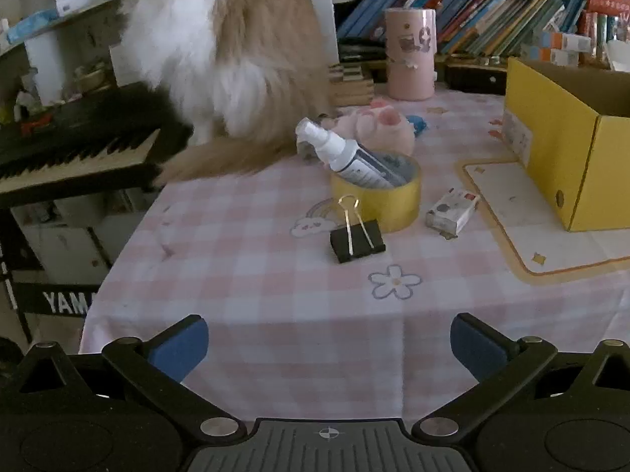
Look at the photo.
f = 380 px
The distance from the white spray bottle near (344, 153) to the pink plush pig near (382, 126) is 7.5 cm.
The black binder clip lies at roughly 30.5 cm from the camera.
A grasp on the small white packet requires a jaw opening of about 3.3 cm.
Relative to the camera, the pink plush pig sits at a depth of 36.7 cm.
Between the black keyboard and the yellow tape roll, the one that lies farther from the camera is the black keyboard.
